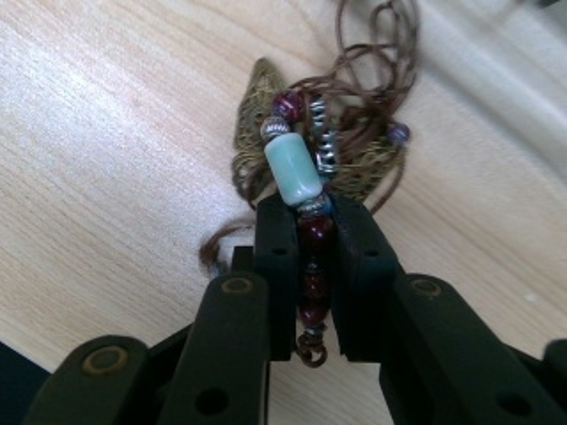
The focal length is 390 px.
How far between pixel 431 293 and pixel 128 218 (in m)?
0.087

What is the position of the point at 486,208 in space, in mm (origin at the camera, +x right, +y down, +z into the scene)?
(58, -1, 111)

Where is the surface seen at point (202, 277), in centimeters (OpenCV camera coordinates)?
(-2.5, 2.0, 11.9)

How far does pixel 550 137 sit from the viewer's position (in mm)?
106

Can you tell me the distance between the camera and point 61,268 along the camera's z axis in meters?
0.120

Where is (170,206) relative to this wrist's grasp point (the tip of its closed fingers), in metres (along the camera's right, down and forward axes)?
(-0.040, -0.008, 0.002)

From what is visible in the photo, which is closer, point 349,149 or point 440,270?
point 349,149

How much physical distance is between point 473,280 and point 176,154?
0.315 feet

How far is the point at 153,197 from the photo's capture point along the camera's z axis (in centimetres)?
11.4

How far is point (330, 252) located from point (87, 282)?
0.080m

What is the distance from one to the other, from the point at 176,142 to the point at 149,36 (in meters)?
0.029

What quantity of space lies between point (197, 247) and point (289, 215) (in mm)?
40

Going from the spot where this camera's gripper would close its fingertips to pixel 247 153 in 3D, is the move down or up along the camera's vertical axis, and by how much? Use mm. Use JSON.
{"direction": "up", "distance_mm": 22}

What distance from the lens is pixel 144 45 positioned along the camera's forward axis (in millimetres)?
104

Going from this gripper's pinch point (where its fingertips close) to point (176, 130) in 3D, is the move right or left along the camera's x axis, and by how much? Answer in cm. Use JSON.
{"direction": "left", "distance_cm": 3.7}

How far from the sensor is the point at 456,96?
10.5cm

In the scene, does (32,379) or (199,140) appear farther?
(32,379)

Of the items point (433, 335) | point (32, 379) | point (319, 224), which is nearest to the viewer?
point (433, 335)

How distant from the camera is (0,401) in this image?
133 millimetres

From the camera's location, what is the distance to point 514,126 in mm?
106

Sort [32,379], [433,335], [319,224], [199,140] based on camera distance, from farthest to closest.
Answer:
[32,379] → [199,140] → [319,224] → [433,335]

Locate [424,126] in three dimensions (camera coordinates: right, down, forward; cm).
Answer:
(3.9, -2.4, 10.7)

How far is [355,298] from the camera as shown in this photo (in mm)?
77

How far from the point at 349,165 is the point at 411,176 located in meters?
0.029

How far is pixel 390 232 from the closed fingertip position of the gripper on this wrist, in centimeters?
2.5

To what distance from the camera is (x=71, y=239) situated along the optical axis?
11.8cm
